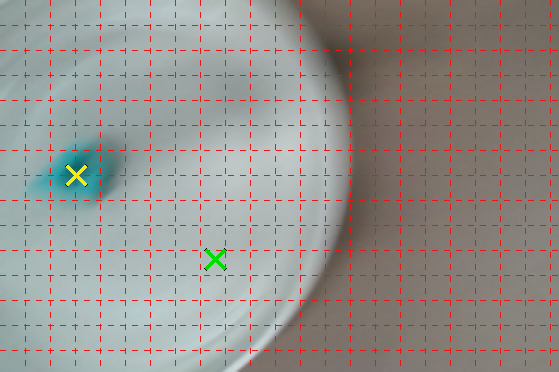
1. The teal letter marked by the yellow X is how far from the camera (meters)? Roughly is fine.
0.24 meters
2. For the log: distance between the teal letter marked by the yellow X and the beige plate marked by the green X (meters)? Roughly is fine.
0.08 meters
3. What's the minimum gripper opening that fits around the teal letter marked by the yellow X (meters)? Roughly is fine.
0.03 meters
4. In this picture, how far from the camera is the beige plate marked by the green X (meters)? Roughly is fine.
0.22 meters
